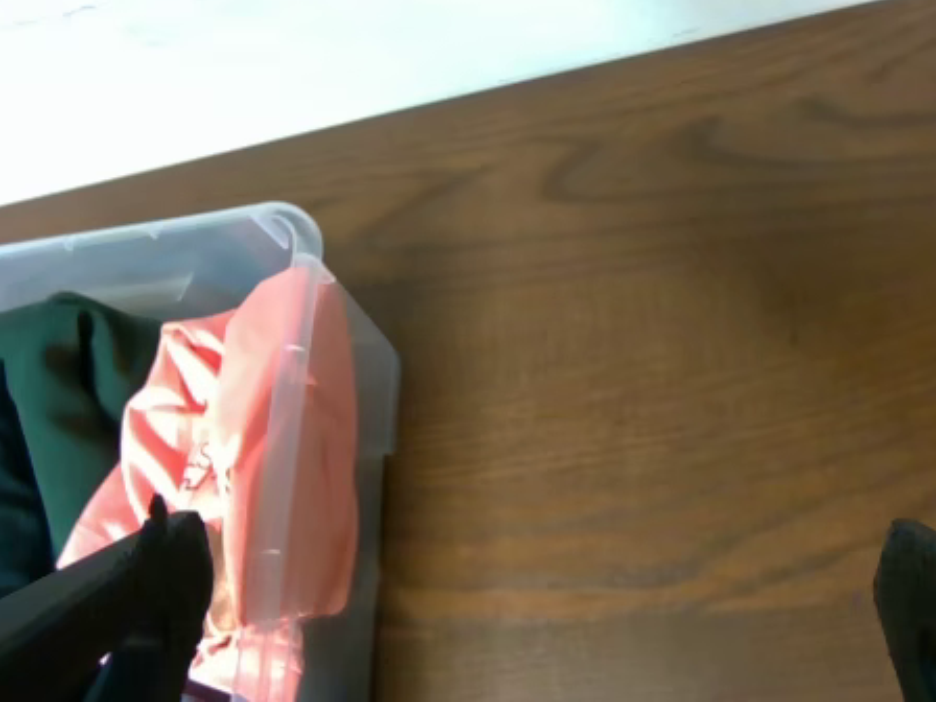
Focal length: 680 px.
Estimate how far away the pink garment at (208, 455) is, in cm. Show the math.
Real size ≈ 11.8 cm
Endpoints: (123, 418), (357, 520)
Apparent size = √((357 - 123)² + (520 - 418)²) = 255 px
Depth = focal length · real size / apparent size = 680 · 11.8 / 255 = 31.5 cm
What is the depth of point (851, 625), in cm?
31.3
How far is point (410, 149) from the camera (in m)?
0.483
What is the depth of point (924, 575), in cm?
8.5
